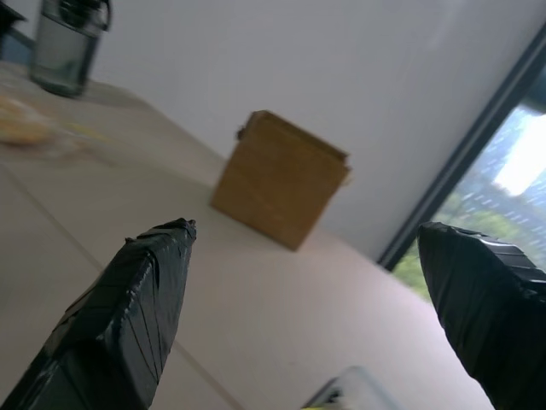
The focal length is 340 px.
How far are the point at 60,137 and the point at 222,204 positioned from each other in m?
0.216

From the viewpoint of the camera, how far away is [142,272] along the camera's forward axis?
65 mm

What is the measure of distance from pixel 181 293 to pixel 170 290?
10mm

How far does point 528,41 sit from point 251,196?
948 millimetres

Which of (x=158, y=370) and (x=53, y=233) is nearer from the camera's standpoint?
(x=158, y=370)

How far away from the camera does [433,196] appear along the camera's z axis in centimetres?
101.6

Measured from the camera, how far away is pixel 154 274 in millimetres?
71

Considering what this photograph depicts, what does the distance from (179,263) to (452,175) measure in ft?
3.534

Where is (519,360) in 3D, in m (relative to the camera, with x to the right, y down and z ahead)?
(0.047, 0.029, 0.062)

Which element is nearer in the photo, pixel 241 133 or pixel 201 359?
pixel 201 359

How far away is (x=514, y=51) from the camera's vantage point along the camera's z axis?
0.897 metres

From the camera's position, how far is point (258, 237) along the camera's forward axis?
46.0 cm

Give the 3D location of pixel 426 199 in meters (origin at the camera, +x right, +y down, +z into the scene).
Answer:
(0.485, -0.018, 1.026)

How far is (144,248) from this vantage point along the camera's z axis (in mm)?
73

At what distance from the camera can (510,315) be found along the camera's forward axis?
0.206 ft

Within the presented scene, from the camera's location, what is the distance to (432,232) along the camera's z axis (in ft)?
0.303

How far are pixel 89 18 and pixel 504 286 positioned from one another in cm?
65.6

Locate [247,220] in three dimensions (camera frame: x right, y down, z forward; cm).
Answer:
(-2.8, 2.1, 46.0)

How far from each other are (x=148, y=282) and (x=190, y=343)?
0.627 ft

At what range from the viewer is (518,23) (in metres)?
0.871

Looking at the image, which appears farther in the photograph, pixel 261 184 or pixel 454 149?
pixel 454 149

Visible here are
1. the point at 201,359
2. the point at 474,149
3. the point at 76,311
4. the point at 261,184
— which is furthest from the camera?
the point at 474,149

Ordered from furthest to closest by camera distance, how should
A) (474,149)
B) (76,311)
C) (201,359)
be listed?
(474,149) > (201,359) > (76,311)
